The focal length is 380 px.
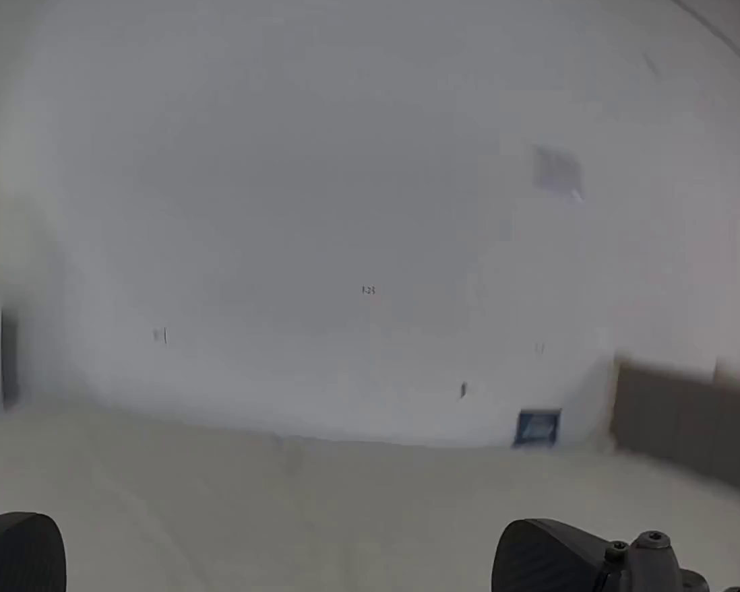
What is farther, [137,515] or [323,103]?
[323,103]

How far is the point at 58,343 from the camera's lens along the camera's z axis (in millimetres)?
1019

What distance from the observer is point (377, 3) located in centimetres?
122.5

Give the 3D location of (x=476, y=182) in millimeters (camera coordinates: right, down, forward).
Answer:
(366, -376, 1241)

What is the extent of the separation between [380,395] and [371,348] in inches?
5.79

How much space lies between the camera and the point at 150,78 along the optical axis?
1.102 meters

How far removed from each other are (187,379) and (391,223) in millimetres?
803

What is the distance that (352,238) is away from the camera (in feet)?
3.846

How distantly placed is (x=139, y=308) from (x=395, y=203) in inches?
34.84

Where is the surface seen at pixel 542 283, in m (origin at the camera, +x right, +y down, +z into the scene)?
(0.597, -0.049, 1.258)

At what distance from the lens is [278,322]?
1.128m

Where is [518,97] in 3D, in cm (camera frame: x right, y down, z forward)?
(58.6, -73.7, 128.6)

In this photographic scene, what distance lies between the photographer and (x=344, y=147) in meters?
1.184

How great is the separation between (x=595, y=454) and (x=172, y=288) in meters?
1.450

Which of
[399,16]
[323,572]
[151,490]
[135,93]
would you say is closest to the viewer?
[323,572]

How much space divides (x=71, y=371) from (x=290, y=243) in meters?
0.884

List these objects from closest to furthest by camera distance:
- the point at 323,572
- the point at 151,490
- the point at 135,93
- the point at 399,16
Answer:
the point at 323,572, the point at 151,490, the point at 135,93, the point at 399,16

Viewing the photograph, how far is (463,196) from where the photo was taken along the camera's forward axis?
1231mm

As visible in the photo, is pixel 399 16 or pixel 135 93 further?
pixel 399 16

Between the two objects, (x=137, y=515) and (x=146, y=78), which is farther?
(x=146, y=78)

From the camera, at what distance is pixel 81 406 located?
92.3 cm

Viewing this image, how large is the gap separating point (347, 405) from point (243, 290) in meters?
0.476

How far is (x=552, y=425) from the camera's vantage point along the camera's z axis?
1.240 metres
